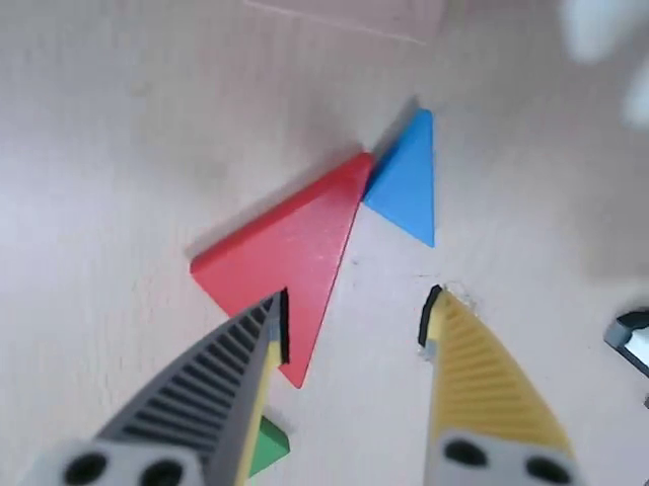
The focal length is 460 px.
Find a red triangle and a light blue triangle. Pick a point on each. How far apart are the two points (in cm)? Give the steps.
Red triangle: pixel (289, 253), depth: about 15.6 cm
Light blue triangle: pixel (407, 182), depth: about 15.3 cm
Offset in the image plane: about 4.6 cm
Depth offset = 15.6 - 15.3 = 0.3 cm
Total distance = sqrt(offset in the image plane^2 + depth offset^2) = sqrt(4.6^2 + 0.3^2) = 4.6 cm
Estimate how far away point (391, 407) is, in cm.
20.5
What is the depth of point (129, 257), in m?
0.156
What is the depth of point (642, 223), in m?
0.185
